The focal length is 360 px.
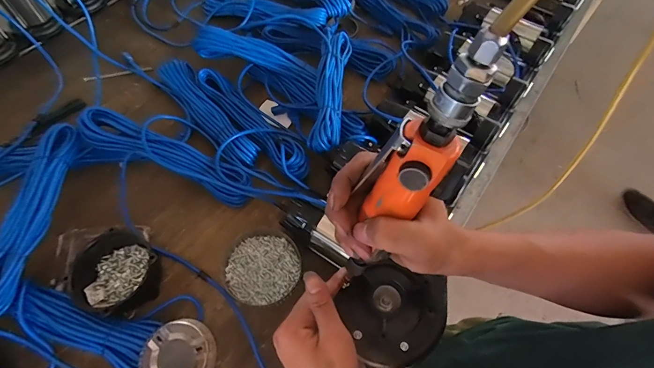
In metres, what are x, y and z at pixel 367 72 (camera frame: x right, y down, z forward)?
(0.101, -0.275, 0.878)

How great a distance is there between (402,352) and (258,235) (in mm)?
374

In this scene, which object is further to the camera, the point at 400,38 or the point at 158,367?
the point at 400,38

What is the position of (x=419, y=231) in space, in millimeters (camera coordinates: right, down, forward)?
(64, 33, 246)

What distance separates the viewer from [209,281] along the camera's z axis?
0.626 m

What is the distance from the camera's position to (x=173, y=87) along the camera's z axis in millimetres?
806

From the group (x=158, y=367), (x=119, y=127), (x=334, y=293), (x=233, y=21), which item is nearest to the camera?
(x=334, y=293)

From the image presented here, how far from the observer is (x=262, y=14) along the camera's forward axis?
93.1 centimetres

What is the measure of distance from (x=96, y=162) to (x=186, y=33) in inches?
17.82

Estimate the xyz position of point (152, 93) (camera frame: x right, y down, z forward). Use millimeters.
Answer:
(-428, -222, 870)

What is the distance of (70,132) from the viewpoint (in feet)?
2.247

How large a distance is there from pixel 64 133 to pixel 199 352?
0.484 metres

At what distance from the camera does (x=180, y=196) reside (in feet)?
2.344

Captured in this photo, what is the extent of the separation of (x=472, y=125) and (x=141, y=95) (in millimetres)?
771

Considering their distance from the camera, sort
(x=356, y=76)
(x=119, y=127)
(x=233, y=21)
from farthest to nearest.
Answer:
1. (x=233, y=21)
2. (x=356, y=76)
3. (x=119, y=127)

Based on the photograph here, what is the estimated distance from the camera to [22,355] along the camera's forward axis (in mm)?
551

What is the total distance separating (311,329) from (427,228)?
0.152 meters

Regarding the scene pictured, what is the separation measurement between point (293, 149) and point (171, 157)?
23.1 centimetres

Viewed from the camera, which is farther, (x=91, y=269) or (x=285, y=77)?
(x=285, y=77)

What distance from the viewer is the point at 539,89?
0.900m

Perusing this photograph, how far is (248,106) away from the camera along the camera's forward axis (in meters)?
0.783

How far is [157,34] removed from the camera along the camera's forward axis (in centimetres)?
94.6

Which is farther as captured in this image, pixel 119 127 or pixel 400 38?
pixel 400 38
